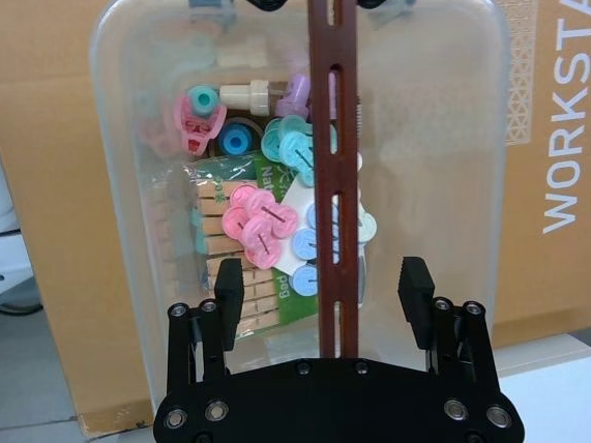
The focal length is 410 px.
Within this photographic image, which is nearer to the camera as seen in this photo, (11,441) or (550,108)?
(550,108)

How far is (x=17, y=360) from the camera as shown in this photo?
2.743 feet

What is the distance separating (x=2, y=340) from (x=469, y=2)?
993 millimetres

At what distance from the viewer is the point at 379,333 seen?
396 millimetres

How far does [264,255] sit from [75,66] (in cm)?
19.8

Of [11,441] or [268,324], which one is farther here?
[11,441]

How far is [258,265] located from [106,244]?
5.14 inches

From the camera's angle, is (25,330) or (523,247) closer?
(523,247)

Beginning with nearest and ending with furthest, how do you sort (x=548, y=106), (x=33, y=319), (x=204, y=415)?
(x=204, y=415)
(x=548, y=106)
(x=33, y=319)

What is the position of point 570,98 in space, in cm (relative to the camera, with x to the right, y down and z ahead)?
(26.3, -11.7, 38.8)

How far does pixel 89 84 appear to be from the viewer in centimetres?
30.4

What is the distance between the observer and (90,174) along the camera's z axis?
0.319m

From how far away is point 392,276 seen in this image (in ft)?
1.255

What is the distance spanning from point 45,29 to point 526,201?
442 mm

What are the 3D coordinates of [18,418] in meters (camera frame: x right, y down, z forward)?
(-0.608, 0.432, 0.869)

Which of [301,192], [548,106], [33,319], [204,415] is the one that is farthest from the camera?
[33,319]

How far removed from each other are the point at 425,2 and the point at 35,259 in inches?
13.07

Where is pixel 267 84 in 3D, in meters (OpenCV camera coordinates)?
(-0.022, -0.108, 0.322)

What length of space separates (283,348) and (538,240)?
287mm

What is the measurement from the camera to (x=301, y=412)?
10.7 cm

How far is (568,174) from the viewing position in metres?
0.407

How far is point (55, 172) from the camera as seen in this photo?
1.030 feet

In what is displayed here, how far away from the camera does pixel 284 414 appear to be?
4.22 inches
